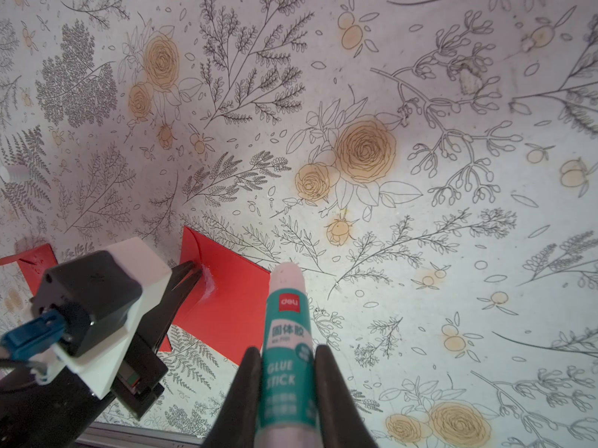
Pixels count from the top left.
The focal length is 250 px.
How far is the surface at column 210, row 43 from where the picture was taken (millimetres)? 190 millimetres
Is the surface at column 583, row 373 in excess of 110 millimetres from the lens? yes
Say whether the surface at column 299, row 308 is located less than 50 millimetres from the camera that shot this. no
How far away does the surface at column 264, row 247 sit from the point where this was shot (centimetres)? 21.9 centimetres
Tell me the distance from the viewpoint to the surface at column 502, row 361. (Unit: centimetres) 17.9 centimetres
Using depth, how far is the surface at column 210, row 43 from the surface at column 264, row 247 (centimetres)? 15.7 centimetres
